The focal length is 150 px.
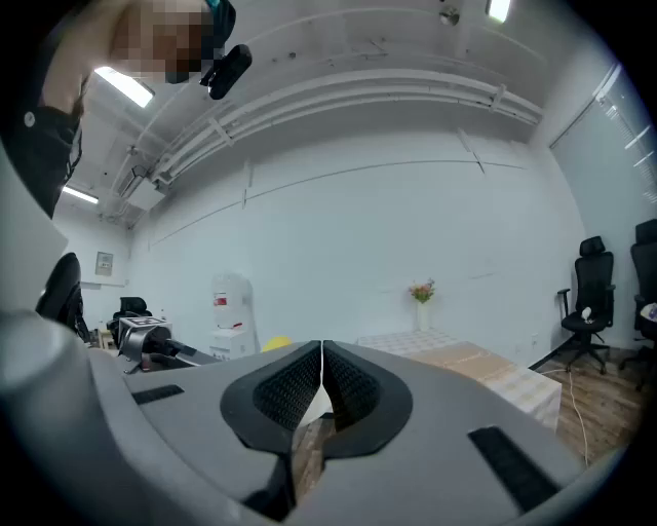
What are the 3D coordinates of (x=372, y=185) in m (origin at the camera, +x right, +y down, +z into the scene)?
(0.396, -0.672, 1.231)

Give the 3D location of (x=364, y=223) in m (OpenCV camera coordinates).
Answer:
(0.308, -0.317, 1.194)

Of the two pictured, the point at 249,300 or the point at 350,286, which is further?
the point at 249,300

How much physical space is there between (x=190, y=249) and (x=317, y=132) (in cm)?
216.1

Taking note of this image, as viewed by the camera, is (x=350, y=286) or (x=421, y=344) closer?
(x=421, y=344)

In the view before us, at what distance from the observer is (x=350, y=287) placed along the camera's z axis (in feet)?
3.76

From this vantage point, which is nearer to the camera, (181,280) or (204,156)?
(204,156)

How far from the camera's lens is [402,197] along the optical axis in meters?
1.15

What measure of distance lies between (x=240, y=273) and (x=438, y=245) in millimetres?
1750

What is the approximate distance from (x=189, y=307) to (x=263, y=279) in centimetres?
123.3

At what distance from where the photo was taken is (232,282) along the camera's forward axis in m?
1.20

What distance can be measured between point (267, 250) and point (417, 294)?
126.7 centimetres

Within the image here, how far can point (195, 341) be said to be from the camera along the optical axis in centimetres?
145.9

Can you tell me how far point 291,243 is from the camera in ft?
4.33

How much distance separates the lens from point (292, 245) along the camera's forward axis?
51.78 inches

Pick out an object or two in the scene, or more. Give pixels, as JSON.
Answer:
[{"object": "water dispenser", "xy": [232, 314]}]

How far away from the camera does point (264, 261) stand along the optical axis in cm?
135.8

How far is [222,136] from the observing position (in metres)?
1.20
